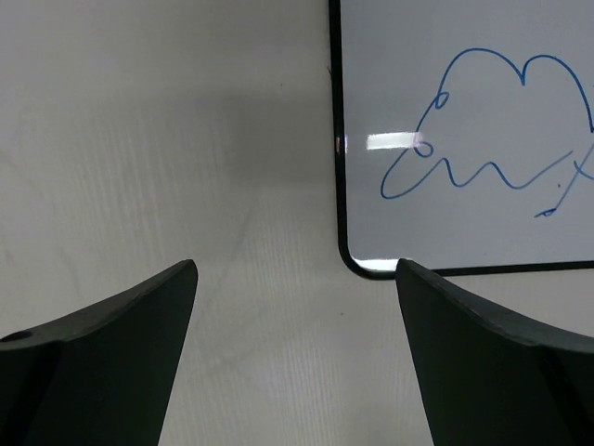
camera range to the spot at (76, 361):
7.0 cm
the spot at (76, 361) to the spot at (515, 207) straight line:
23.5 cm
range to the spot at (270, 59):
20.1 cm
